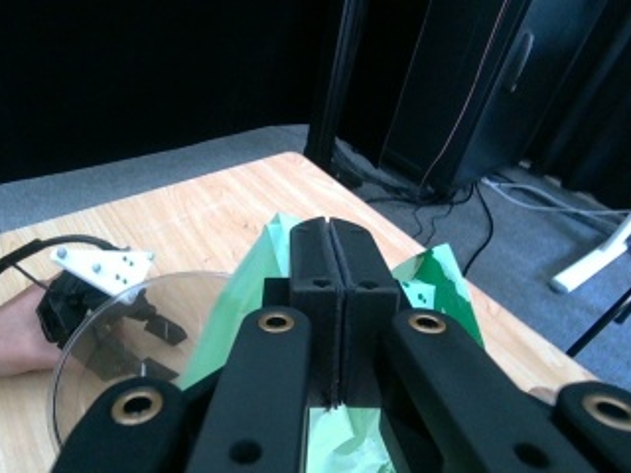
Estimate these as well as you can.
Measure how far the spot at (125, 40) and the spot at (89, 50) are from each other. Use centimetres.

11

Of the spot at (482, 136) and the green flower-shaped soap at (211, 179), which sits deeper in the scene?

Not in the image

